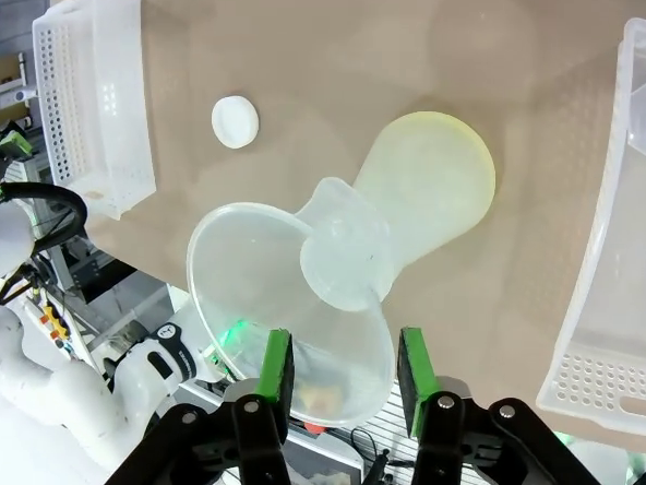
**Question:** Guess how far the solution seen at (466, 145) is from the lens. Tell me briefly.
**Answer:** About 0.266 metres.

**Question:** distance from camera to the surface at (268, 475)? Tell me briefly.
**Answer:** The depth is 0.082 metres.

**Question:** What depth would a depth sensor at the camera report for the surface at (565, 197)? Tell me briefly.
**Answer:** The camera is 0.263 metres from the surface at (565, 197).

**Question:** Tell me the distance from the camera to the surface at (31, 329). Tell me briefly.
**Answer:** It's 2.078 metres away.

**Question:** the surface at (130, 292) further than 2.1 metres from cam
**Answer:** Yep

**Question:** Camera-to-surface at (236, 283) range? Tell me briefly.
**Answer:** Looks like 0.168 metres.

